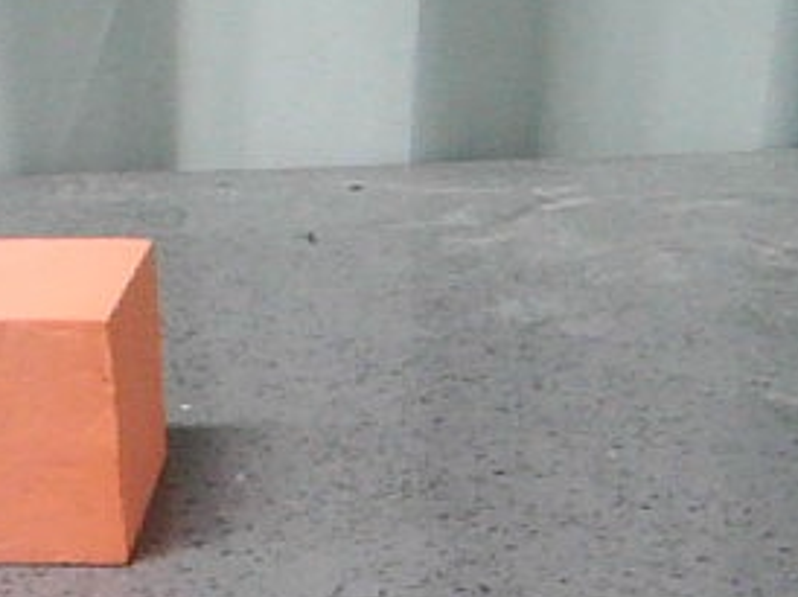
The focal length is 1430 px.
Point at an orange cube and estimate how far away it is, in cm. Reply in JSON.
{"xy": [1, 400], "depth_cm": 31.0}
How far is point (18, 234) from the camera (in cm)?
56.9
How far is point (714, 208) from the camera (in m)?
0.565
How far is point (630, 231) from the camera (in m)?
0.542
